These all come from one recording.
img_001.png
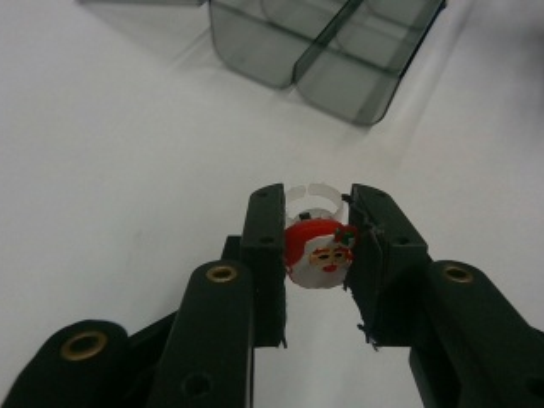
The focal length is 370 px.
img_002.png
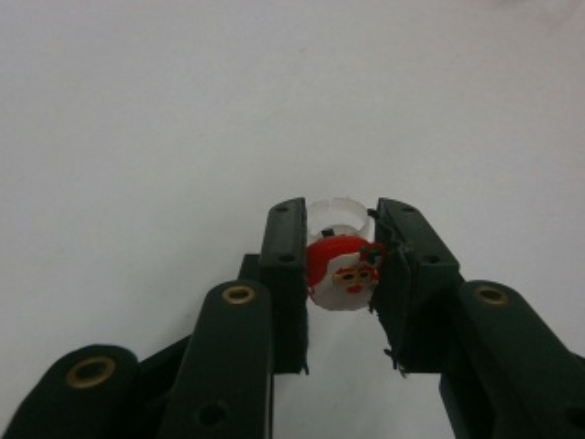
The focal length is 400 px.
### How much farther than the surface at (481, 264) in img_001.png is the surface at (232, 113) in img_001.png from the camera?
That's about 4.4 centimeters.

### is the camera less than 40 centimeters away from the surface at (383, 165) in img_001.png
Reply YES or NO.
YES

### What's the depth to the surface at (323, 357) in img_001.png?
Somewhere near 16.2 centimeters.

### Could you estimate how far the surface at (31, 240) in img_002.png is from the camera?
About 16.5 centimeters.

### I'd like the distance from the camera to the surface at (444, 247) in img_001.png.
The depth is 19.3 centimeters.

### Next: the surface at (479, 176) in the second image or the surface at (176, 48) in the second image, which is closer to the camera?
The surface at (479, 176) in the second image is closer to the camera.

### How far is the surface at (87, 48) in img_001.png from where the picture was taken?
Somewhere near 25.7 centimeters.

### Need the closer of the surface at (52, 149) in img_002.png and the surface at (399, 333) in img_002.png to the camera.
The surface at (399, 333) in img_002.png is in front.

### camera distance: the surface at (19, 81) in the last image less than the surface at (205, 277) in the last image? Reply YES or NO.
NO

